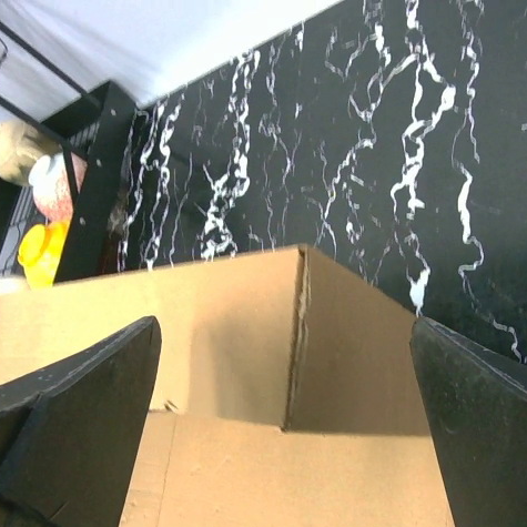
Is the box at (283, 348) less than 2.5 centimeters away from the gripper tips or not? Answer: Yes
